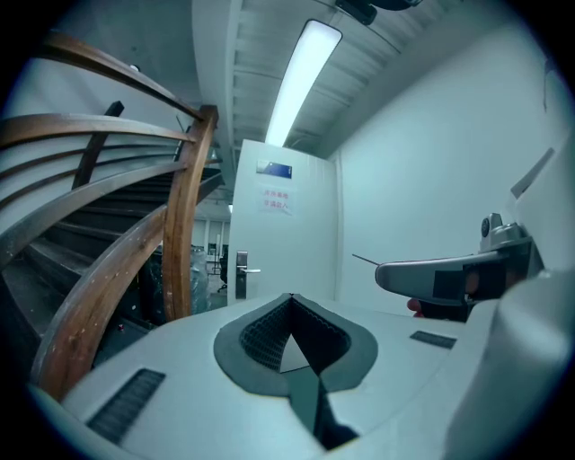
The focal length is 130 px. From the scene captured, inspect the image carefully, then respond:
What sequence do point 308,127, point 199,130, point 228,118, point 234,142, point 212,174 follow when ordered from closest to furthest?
point 199,130 → point 228,118 → point 308,127 → point 234,142 → point 212,174

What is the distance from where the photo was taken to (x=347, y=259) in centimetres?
99.4

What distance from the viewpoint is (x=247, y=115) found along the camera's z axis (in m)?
1.17

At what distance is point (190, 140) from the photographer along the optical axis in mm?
685

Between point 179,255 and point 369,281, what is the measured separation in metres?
1.23

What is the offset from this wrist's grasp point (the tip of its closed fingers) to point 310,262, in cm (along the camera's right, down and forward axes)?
(15.4, 20.3, 90.2)

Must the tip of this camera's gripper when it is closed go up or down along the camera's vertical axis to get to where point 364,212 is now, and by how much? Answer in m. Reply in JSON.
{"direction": "up", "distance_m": 0.173}

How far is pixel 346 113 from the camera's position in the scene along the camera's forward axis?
1032 mm

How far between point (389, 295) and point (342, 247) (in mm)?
498

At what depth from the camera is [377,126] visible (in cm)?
74.0

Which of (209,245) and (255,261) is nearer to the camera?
(255,261)

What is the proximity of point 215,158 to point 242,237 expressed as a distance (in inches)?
55.49

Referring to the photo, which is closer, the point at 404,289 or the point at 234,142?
the point at 404,289

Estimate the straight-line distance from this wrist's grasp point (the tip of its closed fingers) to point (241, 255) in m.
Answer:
0.81

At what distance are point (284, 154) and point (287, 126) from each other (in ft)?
0.96

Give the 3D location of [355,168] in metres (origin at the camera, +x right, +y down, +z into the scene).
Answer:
(0.527, -0.486, 0.967)

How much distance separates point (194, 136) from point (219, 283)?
3772 millimetres

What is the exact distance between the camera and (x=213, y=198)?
3265mm

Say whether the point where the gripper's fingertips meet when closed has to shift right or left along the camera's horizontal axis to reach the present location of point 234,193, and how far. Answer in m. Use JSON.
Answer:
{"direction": "left", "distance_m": 0.375}

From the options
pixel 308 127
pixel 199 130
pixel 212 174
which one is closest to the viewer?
pixel 199 130

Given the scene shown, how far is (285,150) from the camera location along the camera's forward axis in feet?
3.33

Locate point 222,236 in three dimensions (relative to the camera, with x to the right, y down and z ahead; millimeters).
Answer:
(-2031, 227, 3880)

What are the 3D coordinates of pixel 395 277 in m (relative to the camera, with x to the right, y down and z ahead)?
(0.121, 0.054, 0.126)

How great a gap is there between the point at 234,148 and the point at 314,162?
1.05 m

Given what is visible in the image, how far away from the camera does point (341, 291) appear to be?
99.9 centimetres

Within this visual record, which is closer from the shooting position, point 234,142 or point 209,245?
point 234,142

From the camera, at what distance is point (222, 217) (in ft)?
11.85
